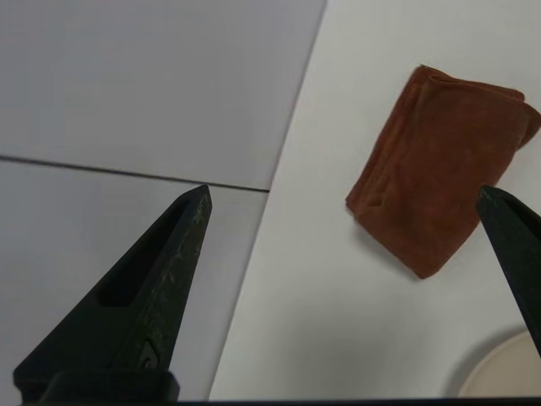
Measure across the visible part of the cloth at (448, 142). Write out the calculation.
Physical span ≈ 15.6 cm
Endpoints: (382, 244), (487, 84)
Span in the image = sqrt((487 - 382)^2 + (244 - 84)^2) = 191 px
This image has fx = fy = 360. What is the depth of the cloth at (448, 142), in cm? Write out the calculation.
Distance from the camera = focal length * physical span / span in the image = 360 * 15.6 / 191 = 29.4 cm
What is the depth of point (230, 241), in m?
0.403
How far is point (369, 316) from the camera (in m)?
0.352
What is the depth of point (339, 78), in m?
0.387
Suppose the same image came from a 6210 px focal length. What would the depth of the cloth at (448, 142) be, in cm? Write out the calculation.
Distance from the camera = focal length * physical span / span in the image = 6210 * 15.6 / 191 = 507.2 cm
